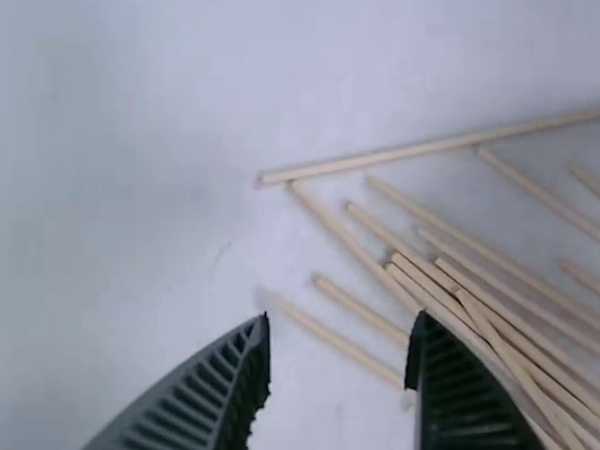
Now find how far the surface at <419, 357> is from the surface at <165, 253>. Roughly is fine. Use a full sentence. The surface at <165, 253> and the surface at <419, 357> are 17 cm apart.
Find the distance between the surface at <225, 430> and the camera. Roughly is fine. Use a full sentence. The distance from the camera to the surface at <225, 430> comes out to 9 cm.
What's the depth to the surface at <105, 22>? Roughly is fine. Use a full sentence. Judging by eye, the surface at <105, 22> is 29 cm from the camera.
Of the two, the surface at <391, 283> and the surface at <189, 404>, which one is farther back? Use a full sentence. Between the surface at <391, 283> and the surface at <189, 404>, the greater distance from the camera belongs to the surface at <391, 283>.
